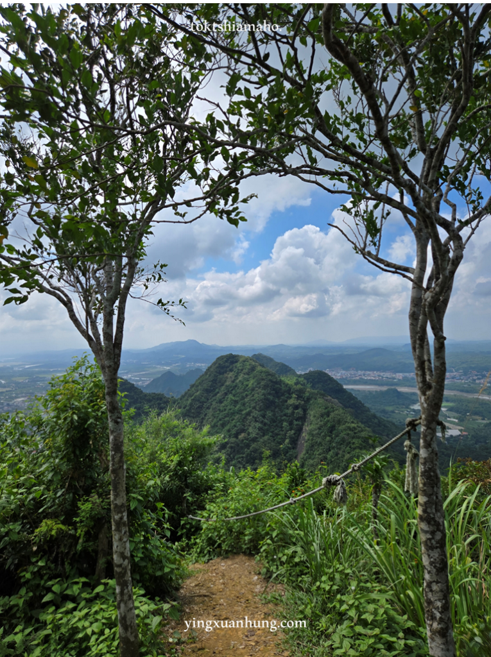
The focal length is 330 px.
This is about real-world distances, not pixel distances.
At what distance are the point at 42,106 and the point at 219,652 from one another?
144 inches

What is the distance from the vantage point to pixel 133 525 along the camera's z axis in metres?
3.00

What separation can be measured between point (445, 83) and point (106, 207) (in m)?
1.90

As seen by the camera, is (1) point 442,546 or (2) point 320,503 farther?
(2) point 320,503

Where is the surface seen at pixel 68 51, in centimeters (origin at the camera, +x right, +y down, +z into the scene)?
(-66, -103, 123)

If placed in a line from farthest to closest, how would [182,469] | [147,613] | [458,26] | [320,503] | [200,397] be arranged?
1. [200,397]
2. [182,469]
3. [320,503]
4. [147,613]
5. [458,26]

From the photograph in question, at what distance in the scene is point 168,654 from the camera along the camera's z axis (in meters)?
2.47

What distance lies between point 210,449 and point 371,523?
5005 millimetres

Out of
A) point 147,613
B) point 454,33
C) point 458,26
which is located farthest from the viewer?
point 147,613

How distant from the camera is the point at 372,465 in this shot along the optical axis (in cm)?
323

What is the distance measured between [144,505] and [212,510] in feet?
5.41

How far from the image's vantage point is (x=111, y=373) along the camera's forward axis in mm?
2342

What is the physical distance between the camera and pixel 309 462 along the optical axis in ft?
60.6

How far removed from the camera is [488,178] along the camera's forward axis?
7.01 ft

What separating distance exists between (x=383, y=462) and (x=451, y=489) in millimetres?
1125

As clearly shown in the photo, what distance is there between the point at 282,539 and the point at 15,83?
4.35 meters

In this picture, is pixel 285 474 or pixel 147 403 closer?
pixel 285 474

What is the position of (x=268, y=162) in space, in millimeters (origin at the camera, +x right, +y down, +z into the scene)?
(127, -915, 1820)

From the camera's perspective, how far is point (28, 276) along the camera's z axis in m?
1.51

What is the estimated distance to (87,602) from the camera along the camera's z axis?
2652 mm

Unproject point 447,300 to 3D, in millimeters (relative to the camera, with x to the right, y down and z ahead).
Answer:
(1140, -158, 1868)

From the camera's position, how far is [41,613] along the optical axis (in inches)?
95.7

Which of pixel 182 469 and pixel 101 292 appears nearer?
pixel 101 292
